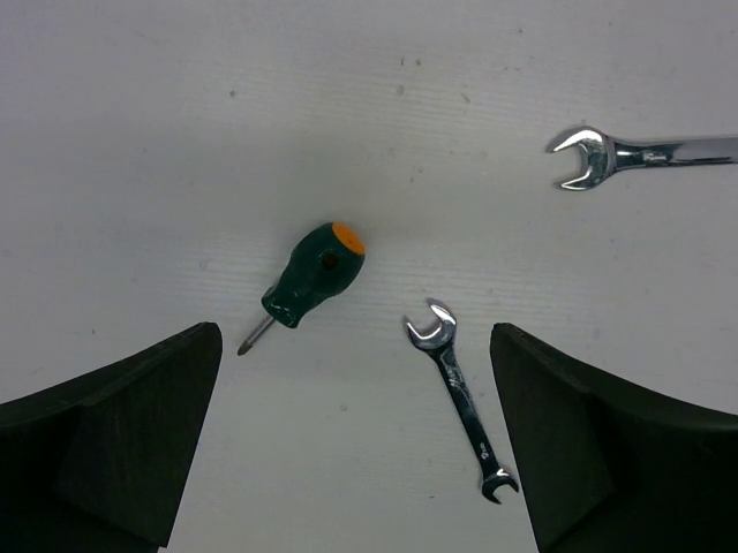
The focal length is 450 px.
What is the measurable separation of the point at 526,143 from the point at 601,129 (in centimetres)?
3.9

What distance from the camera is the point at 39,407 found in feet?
0.257

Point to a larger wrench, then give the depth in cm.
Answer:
[646,152], 23.3 cm

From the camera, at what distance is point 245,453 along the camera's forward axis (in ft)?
0.930

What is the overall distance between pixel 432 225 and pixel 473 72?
78 mm

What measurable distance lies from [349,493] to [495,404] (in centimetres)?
11.2

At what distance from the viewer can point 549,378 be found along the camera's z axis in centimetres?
10.2

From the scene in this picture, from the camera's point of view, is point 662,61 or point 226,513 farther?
point 226,513

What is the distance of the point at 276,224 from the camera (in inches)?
9.48

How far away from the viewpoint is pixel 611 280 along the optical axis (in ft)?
0.831

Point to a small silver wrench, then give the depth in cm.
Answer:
(461, 398), 27.1 cm

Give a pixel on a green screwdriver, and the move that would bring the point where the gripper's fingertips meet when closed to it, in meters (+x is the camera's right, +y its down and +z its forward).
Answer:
(311, 277), offset (-0.023, -0.019, 0.070)

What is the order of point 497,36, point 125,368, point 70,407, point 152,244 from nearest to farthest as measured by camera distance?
1. point 70,407
2. point 125,368
3. point 497,36
4. point 152,244

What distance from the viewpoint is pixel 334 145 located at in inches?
9.04

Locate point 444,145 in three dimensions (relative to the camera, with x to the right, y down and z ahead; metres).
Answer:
(0.037, -0.070, 0.230)

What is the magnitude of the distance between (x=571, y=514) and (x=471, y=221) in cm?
17.1

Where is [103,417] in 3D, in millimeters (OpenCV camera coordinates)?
(-51, 26, 85)

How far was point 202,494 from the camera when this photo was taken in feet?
0.960

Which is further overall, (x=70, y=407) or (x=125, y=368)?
(x=125, y=368)

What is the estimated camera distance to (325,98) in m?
0.223
